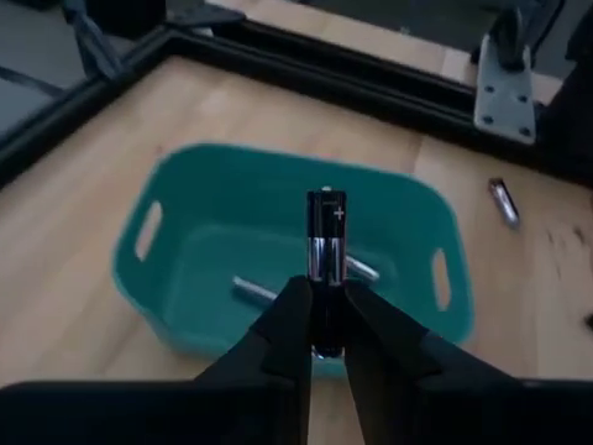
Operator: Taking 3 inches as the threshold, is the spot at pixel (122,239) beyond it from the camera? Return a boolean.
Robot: True
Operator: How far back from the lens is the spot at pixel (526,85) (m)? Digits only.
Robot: 0.376
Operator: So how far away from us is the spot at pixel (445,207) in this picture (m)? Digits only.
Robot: 0.207
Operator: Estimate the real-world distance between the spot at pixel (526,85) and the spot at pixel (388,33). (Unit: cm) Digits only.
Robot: 17.1
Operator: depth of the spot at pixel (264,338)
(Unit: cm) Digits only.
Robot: 7.1
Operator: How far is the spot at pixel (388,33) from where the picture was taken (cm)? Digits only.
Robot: 47.1
